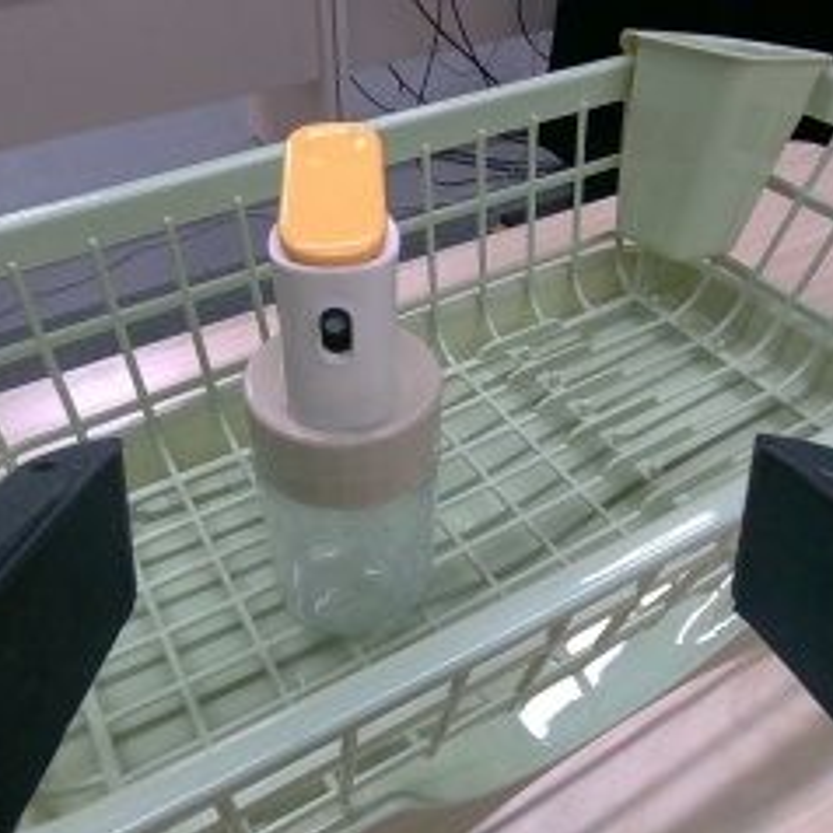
The bottle is approximately 2.2 inches in width.
The Euclidean distance from the orange-yellow lid @ (330, 225) to the bottle @ (341, 376) measures 1.5 inches.
